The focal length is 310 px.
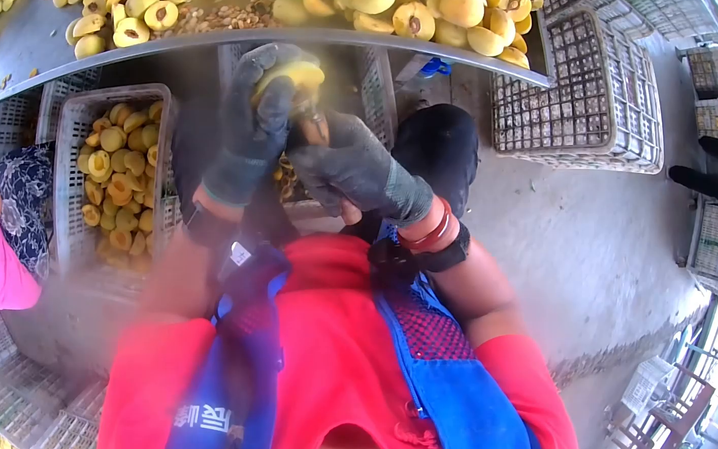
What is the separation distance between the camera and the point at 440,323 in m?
0.296

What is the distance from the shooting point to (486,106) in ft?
3.063

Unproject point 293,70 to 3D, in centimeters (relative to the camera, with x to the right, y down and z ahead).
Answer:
(-4.9, -12.5, 22.6)

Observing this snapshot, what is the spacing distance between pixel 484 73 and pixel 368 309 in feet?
3.138

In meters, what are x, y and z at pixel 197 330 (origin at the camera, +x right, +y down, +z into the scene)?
(-0.142, 0.095, 0.241)

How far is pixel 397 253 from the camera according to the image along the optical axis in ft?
1.155

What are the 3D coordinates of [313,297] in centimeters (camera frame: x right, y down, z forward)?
(-4.7, 7.7, 32.0)

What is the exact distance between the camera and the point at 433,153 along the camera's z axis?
0.433 meters

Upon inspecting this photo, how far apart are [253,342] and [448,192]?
0.344 meters

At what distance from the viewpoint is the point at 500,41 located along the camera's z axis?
1.394ft

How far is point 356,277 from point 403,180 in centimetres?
14.5

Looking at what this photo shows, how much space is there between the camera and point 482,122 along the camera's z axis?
3.091ft

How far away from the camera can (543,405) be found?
0.201 metres

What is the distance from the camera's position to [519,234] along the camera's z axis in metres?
1.034

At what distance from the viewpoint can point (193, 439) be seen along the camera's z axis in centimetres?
14.0

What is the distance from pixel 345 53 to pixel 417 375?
847mm
